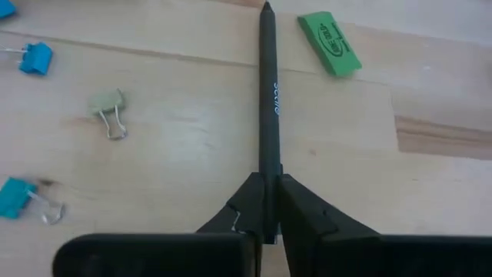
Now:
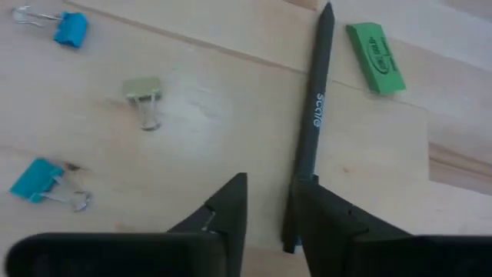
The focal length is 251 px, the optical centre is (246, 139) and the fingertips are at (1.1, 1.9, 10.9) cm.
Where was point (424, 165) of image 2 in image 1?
[393, 139]
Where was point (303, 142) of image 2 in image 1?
[264, 131]
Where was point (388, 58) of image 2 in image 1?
[341, 41]
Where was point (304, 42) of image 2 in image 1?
[254, 38]
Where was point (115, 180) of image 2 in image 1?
[88, 189]
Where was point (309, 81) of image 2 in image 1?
[260, 73]
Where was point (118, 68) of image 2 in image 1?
[82, 87]
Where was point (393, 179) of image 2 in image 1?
[363, 156]
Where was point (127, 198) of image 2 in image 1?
[100, 205]
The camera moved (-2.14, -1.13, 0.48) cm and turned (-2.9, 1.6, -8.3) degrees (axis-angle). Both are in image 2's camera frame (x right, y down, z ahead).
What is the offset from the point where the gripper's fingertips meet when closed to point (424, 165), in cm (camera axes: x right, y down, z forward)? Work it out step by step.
Same point in image 1: (393, 139)
Lens distortion: small
With the camera's turn undone = (393, 139) rotated by (2.9, -1.6, 8.3) degrees = (383, 147)
Shift in x = 383 − 424 = -41 px
Pixels from centre = 383 − 246 = 137 px
Depth = (focal length × move right − pixels from centre × move ahead) ÷ shift = (251 × (-2.14) − 137 × 0.48) ÷ (-41) = (-537.14 − 65.76) ÷ (-41) = -602.9 ÷ (-41) = 14.7 cm
Right of the camera ≈ 10.6 cm
Down from the camera ≈ 1.6 cm
Offset = (right, down, depth) − fingertips = (10.6, 1.6, 14.7) − (1.1, 1.9, 10.9) = (9.5, -0.3, 3.8) cm
If I closed now, would that point be between the fingertips? no
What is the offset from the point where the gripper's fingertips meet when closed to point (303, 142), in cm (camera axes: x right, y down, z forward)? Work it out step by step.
Same point in image 1: (264, 131)
Lens distortion: small
With the camera's turn undone = (264, 131) rotated by (2.9, -1.6, 8.3) degrees = (259, 121)
Shift in x = 259 − 303 = -44 px
Pixels from centre = 259 − 246 = 13 px
Depth = (focal length × move right − pixels from centre × move ahead) ÷ shift = (251 × (-2.14) − 13 × 0.48) ÷ (-44) = (-537.14 − 6.24) ÷ (-44) = -543.38 ÷ (-44) = 12.3 cm
Right of the camera = (x − centre x) × depth ÷ focal length = (303 − 246) × 12.3 ÷ 251 = 2.8 cm
Down from the camera = (y − centre y) × depth ÷ focal length = (142 − 139) × 12.3 ÷ 251 = 0.1 cm
Offset = (right, down, depth) − fingertips = (2.8, 0.1, 12.3) − (1.1, 1.9, 10.9) = (1.7, -1.8, 1.4) cm
If I closed now, would that point be between the fingertips? no
